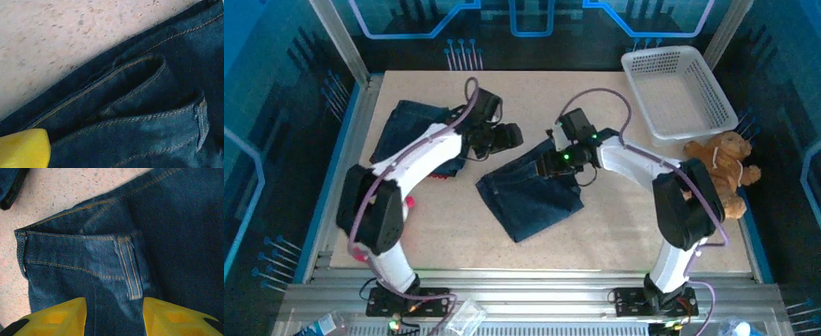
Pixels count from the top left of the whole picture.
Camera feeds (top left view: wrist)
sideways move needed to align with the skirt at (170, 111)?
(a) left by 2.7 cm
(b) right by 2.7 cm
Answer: b
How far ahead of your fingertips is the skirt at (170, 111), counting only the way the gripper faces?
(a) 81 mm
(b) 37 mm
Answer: a
